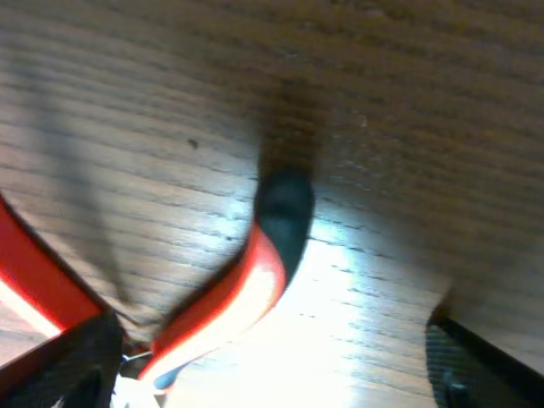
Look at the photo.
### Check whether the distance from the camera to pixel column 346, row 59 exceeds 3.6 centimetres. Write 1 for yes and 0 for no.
1

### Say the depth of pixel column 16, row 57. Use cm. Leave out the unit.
6.8

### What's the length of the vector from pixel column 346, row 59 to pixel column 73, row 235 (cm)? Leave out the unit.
7.5

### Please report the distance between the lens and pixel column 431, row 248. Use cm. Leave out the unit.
8.0

